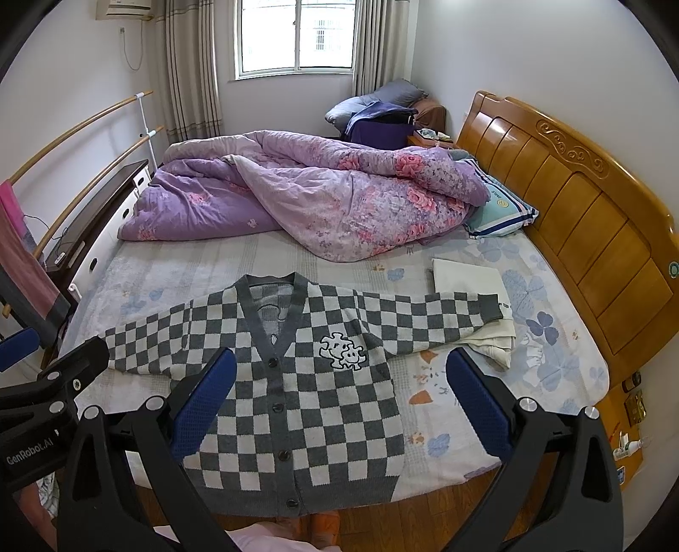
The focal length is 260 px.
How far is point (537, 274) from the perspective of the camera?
3.050 feet

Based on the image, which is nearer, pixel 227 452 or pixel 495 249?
pixel 227 452

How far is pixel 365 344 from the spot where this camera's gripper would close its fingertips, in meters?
0.60

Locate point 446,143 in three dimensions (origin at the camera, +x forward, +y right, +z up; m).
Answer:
(1.876, 0.899, 1.129)

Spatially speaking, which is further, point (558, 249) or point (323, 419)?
point (558, 249)

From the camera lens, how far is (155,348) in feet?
2.10

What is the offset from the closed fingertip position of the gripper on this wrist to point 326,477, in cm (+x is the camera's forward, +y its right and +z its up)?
(34.1, -3.0, -41.5)

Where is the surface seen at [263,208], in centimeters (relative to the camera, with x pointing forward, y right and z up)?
(100.5, -30.5, 28.1)

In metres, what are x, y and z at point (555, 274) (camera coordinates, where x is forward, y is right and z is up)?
(0.928, 1.017, 0.018)

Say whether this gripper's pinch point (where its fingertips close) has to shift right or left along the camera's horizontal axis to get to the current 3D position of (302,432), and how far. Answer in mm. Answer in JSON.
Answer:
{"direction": "left", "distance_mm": 89}

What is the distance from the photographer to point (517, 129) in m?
1.07

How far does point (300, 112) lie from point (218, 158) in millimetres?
2077

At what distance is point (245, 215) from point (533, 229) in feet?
4.52

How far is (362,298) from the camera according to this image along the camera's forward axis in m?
0.82

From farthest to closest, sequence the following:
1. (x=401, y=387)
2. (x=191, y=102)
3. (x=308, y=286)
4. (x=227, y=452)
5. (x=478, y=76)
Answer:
(x=191, y=102), (x=478, y=76), (x=308, y=286), (x=401, y=387), (x=227, y=452)

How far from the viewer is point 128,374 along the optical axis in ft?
1.88

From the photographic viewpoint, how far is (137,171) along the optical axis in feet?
5.86

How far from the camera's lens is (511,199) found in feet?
3.69

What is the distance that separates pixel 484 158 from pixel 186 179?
1.76 meters

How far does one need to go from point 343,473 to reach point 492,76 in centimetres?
228.7

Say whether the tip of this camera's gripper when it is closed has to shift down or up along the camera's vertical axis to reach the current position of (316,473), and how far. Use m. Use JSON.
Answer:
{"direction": "down", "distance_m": 0.408}

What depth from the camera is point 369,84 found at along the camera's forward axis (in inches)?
97.74

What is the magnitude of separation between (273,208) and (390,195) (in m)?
0.45

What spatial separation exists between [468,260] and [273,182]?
84.4 cm

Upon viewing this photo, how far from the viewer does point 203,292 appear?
80.9 centimetres

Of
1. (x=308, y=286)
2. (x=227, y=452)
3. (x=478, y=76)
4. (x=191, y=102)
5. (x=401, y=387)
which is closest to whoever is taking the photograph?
(x=227, y=452)

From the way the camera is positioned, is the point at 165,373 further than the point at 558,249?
No
